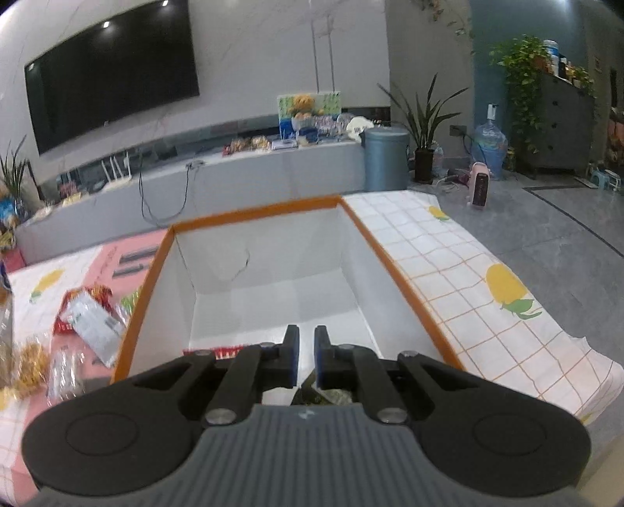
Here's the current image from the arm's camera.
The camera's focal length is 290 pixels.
Pixel (84,153) is further than the TV @ (113,73) by how much? Measure in meters.
=> 0.27 m
Between pixel (314,293) and the low counter @ (234,171), which is at greater depth?
=> the low counter @ (234,171)
Give the depth of the grey bin @ (386,160) relative to the camera. Measure in meters.
=> 1.39 m
